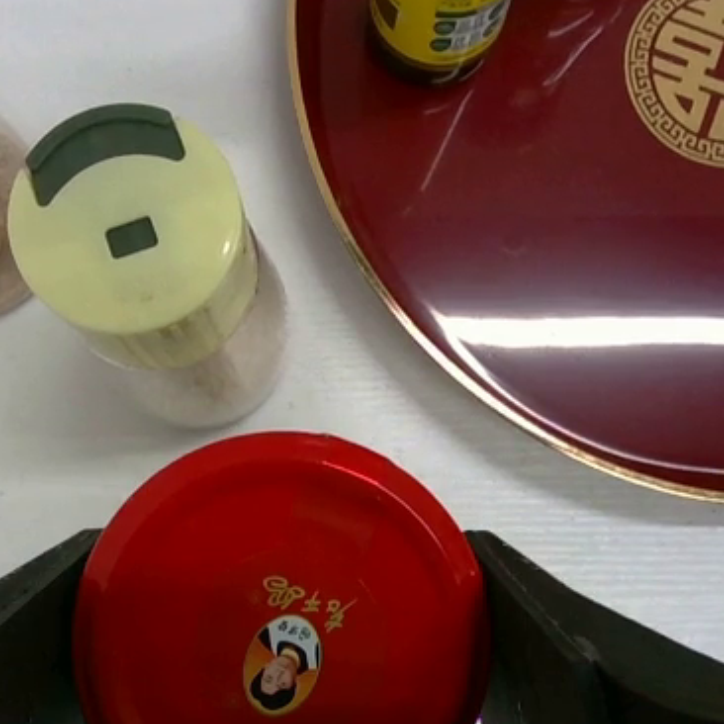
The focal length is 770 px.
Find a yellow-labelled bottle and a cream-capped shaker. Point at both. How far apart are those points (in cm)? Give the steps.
Yellow-labelled bottle: pixel (444, 14), depth ≈ 21.9 cm
Cream-capped shaker: pixel (131, 238), depth ≈ 15.0 cm
Offset across the image ≈ 11.2 cm
Depth offset = 21.9 − 15.0 = 6.9 cm
Total distance = √(offset across the image² + depth offset²) = √(11.2² + 6.9²) = 13.2 cm
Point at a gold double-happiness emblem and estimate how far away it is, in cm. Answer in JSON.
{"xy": [721, 68], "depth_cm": 26.1}
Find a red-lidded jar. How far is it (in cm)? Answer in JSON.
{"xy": [281, 641], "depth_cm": 11.5}
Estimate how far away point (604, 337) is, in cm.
25.5
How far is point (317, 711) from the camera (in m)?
0.11
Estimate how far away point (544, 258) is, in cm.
25.7
